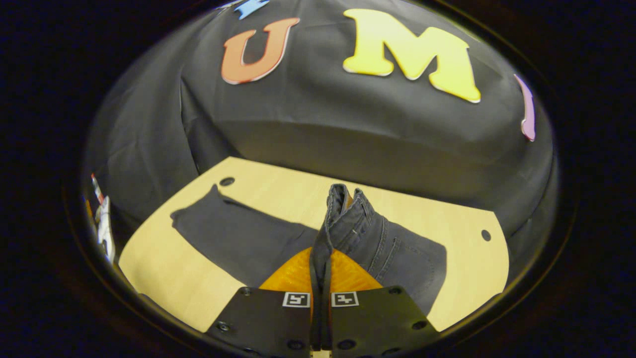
The seat @ (x=407, y=258) lies at a distance from the surface at (x=454, y=210) of about 0.30 metres.
The surface at (x=386, y=282) lies at a distance from the surface at (x=307, y=89) of about 0.49 metres.
The surface at (x=399, y=250) lies at a distance from the surface at (x=203, y=101) of about 0.68 metres.
